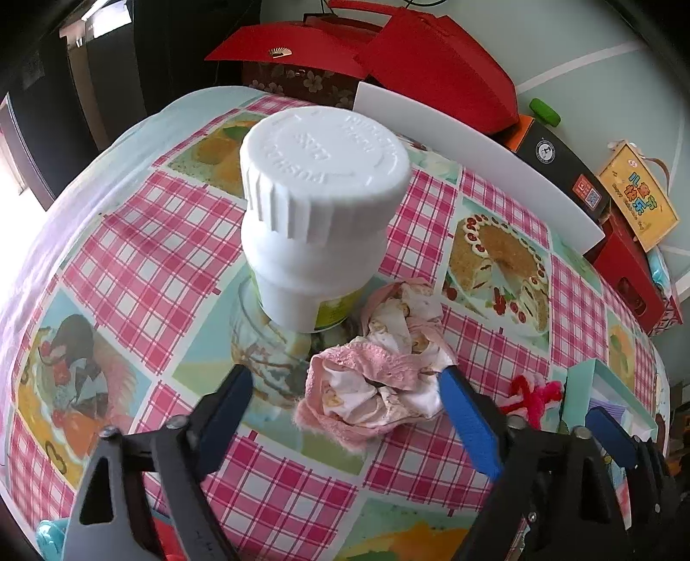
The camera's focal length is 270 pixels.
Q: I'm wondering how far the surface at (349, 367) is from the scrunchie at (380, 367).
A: About 0.014 m apart.
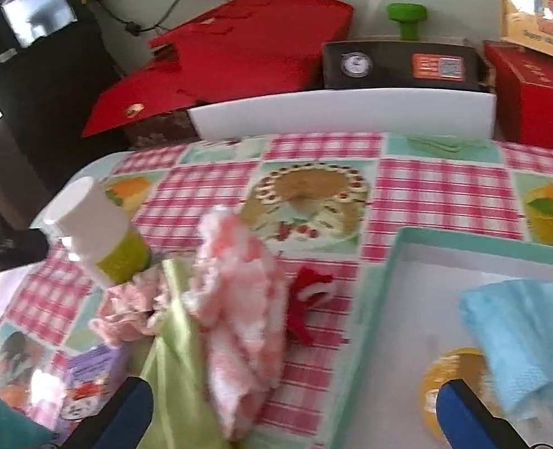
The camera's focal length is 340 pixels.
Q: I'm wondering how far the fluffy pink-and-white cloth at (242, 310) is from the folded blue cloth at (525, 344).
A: About 0.145 m apart.
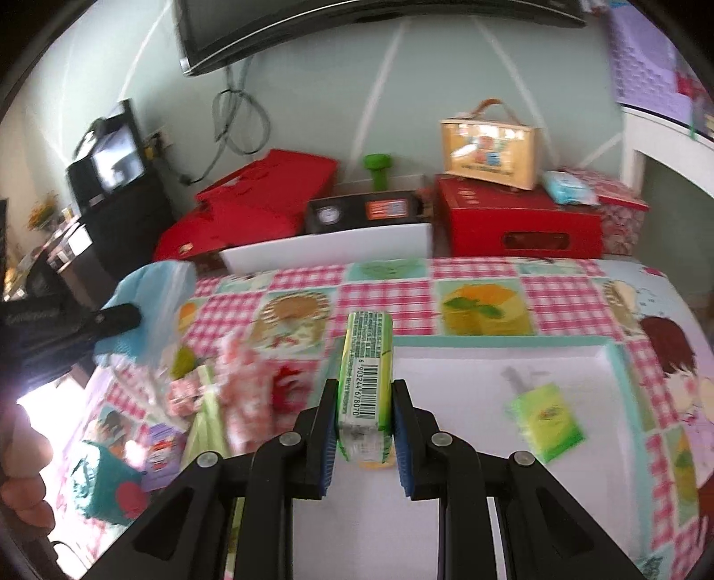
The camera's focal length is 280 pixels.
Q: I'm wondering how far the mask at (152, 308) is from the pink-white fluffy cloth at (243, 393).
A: About 0.114 m apart.
